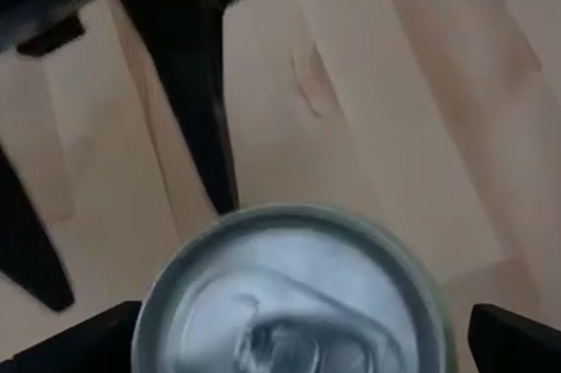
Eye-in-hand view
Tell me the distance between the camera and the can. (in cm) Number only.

8.2

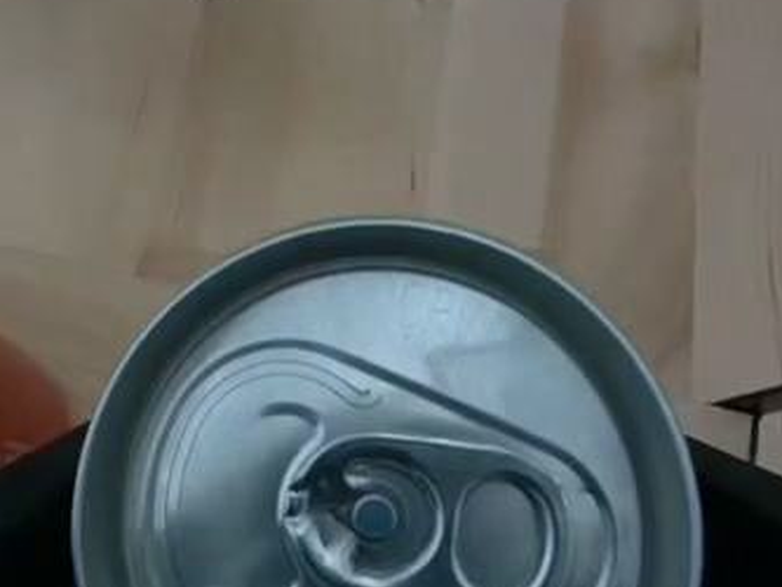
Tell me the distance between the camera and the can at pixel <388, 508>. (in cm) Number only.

7.5

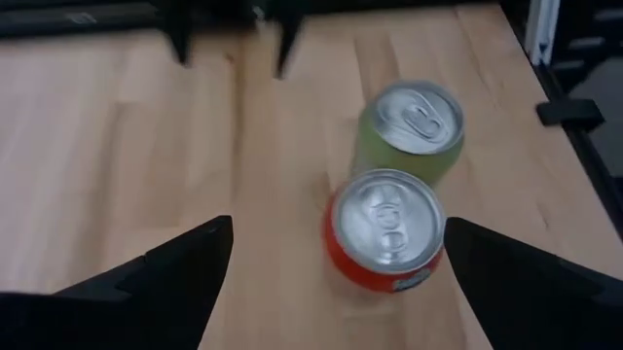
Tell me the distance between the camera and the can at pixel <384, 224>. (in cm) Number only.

15.7

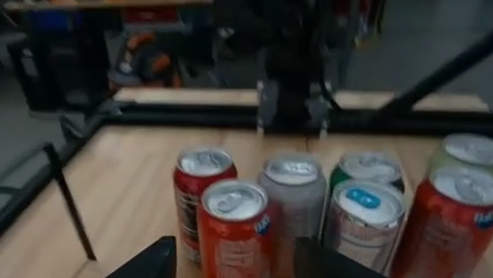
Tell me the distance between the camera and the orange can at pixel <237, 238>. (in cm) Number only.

28.8

